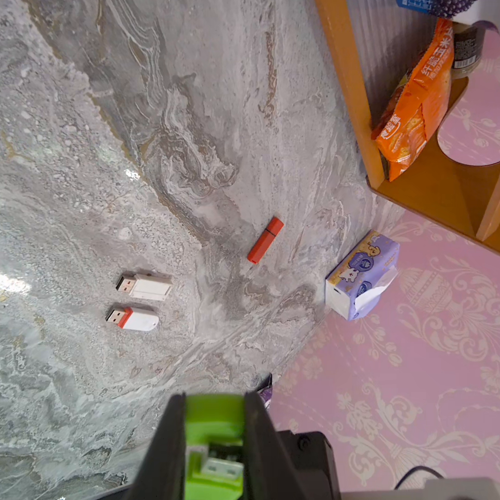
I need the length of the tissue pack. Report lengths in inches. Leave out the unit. 6
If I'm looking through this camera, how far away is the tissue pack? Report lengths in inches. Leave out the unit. 21
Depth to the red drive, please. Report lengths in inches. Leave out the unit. 14
